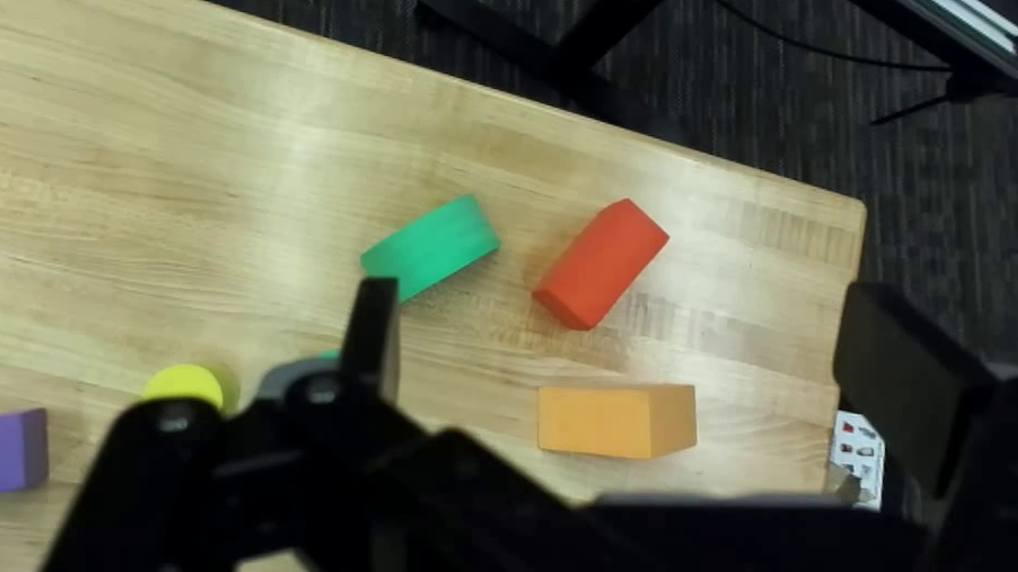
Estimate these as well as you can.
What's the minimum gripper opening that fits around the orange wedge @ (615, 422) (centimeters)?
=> ~4.1 centimeters
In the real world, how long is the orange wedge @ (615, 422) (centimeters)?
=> ~9.9 centimeters
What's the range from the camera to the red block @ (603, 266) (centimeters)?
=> ~46.9 centimeters
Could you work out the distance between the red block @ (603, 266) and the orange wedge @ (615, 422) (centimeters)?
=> ~8.9 centimeters
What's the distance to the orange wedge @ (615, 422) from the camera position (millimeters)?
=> ~461 millimeters
